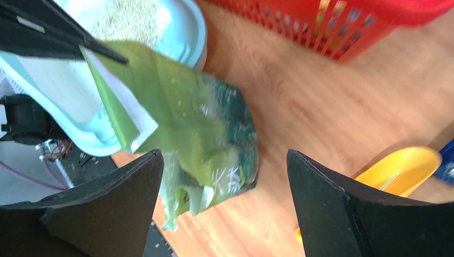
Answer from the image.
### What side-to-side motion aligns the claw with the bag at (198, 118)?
About 0.9 inches left.

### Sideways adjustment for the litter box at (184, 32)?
Best guess: 2.2 inches left.

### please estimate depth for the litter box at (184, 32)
13.8 inches or so.

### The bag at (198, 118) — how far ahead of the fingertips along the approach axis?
About 3.3 inches.

